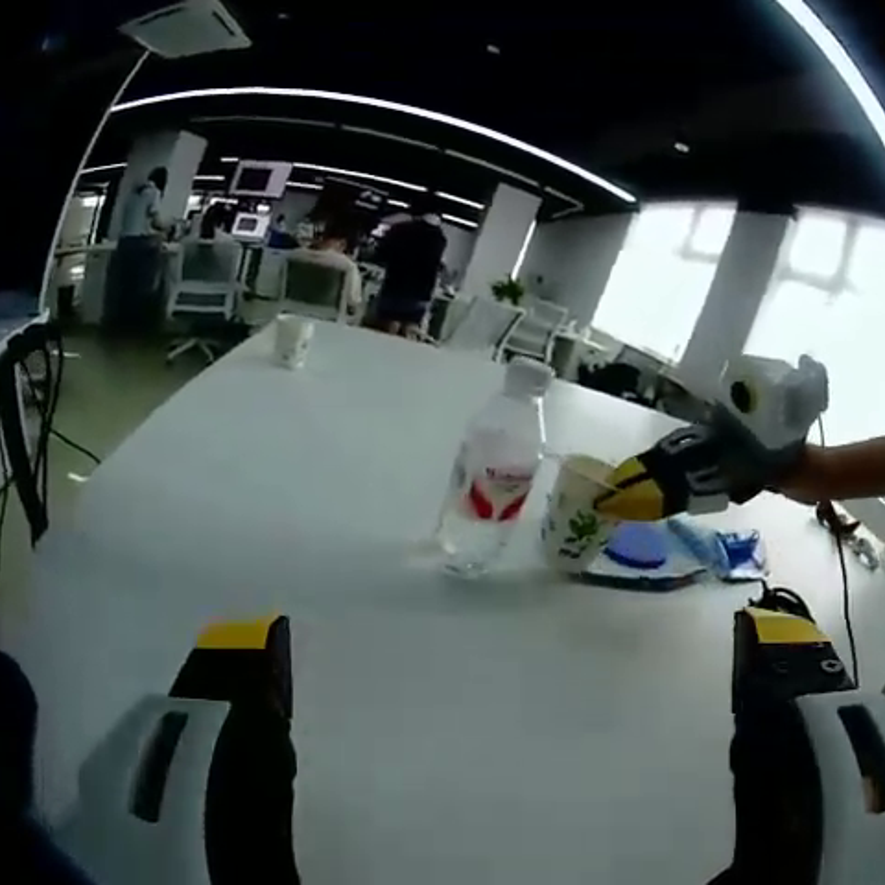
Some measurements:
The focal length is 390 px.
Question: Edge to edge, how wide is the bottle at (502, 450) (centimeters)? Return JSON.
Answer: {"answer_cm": 5.6}

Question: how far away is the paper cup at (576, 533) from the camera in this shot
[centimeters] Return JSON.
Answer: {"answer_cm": 30.6}

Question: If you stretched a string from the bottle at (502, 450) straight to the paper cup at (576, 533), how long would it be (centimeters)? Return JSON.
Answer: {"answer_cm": 10.1}

